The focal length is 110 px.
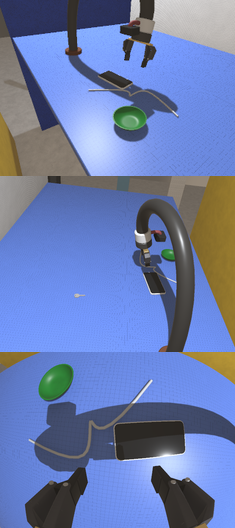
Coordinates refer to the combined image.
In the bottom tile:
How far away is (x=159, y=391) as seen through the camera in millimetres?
194

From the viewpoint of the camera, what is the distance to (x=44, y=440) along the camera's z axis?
200 millimetres

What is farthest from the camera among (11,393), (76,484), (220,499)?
(11,393)

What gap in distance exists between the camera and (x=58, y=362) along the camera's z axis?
0.203 metres

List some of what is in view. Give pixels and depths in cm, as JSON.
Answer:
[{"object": "phone", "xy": [149, 440], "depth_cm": 18.6}, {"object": "bowl", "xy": [56, 382], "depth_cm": 19.7}]

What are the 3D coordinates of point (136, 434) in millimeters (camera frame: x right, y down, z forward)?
(34, -11, 186)

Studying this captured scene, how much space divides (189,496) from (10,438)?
1.357 ft

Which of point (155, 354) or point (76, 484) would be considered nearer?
point (76, 484)

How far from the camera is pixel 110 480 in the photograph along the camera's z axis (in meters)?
0.195

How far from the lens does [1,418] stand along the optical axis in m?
0.209

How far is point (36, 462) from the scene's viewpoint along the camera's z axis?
0.201 meters

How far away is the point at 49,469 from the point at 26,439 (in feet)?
0.350

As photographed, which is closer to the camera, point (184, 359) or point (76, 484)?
point (76, 484)

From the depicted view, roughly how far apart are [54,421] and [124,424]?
0.495 feet

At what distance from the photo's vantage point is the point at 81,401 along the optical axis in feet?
0.652

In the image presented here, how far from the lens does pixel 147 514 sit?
0.192m

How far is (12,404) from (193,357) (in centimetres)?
86.1

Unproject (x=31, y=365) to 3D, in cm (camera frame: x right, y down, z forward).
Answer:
(-28.5, -24.6, 20.7)
